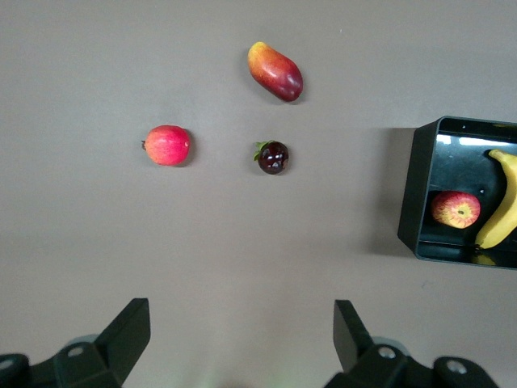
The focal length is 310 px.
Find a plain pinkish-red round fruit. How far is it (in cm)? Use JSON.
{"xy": [166, 145], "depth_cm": 55.4}
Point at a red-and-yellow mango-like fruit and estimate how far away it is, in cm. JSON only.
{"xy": [271, 69], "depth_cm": 54.1}
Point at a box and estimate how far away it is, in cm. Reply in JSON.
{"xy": [449, 159], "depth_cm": 60.7}
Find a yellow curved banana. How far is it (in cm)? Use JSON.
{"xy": [502, 224], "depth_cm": 57.3}
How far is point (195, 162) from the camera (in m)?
0.62
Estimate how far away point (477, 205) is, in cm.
55.5
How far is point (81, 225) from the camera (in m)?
0.65
